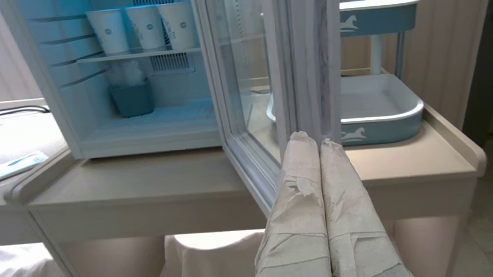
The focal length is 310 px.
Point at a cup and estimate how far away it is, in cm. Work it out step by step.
Pixel: (105, 19)
Edge pixels: (96, 34), (123, 27)
Size in the image = √((123 − 96)² + (34 − 27)²) = 28 px
Real size ≈ 5.9 cm
Distance from the camera = focal length × real size ÷ size in the image = 310 × 5.9 ÷ 28 = 65.3 cm
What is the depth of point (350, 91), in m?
0.93
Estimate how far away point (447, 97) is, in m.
1.19
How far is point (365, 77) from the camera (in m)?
0.92
